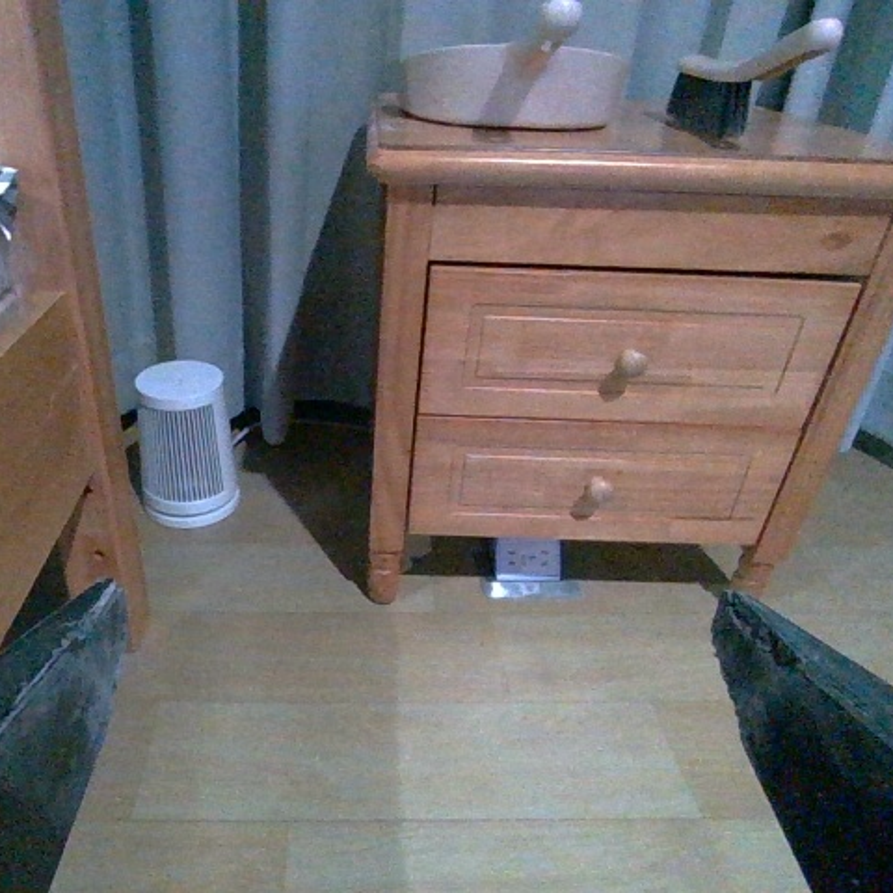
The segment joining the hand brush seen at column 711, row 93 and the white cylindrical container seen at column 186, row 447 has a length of 687 millimetres.
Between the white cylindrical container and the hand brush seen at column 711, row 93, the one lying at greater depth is the white cylindrical container.
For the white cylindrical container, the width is 116 millimetres.
